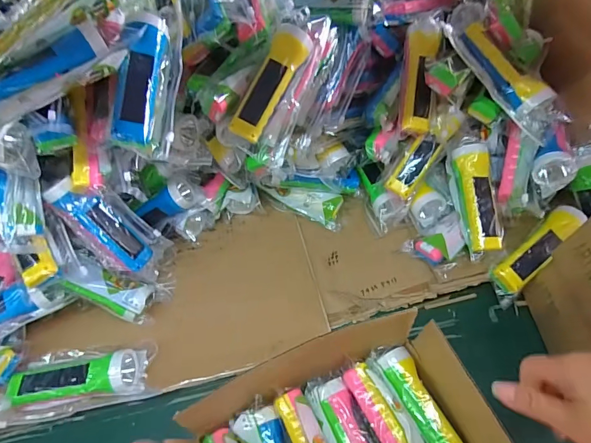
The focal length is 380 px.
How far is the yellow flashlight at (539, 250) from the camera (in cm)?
57.5
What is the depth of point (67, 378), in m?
0.489
